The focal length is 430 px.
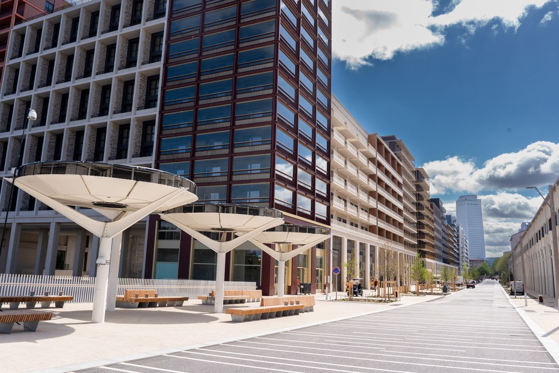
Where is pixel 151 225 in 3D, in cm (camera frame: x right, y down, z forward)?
(-1305, 392, 4428)

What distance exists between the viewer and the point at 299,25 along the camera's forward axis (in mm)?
48000

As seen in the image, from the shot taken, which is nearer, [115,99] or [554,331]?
[554,331]

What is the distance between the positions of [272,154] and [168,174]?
2480 cm

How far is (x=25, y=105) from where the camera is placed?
55.8 metres

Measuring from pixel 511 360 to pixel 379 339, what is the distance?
412cm

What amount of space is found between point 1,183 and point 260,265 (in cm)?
3549

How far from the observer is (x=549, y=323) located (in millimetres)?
20031

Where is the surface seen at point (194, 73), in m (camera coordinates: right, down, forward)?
(-9.03, -12.04, 46.28)

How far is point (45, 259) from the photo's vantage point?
53031 millimetres

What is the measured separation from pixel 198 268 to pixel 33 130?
95.0 feet

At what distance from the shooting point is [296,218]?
141ft

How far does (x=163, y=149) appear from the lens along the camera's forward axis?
150 feet

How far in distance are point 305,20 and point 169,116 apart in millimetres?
19108

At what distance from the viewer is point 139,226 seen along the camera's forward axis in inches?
1875

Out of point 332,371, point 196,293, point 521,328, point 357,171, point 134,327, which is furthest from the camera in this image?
point 357,171

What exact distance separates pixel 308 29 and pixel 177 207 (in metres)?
36.0

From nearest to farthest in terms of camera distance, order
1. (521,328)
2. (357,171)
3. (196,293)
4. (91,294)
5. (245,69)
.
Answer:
(521,328) → (91,294) → (196,293) → (245,69) → (357,171)

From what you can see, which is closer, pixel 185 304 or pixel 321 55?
pixel 185 304

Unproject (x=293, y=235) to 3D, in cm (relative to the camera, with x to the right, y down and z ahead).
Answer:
(100, 337, 3014)

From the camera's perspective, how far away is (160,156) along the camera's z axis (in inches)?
1800

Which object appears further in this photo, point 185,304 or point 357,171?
point 357,171

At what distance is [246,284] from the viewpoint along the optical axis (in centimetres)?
3703
